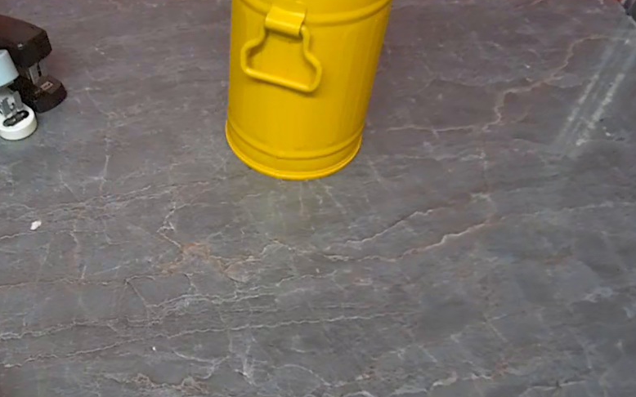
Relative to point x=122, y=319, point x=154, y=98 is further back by 13.6 centimetres.
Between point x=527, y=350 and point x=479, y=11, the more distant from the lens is point x=479, y=11.
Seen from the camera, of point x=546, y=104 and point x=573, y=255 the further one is point x=546, y=104.
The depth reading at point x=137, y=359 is 25.5 centimetres.
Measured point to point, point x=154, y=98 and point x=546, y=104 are 28.1 centimetres apart.
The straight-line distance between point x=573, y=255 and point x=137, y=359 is 25.0 centimetres.
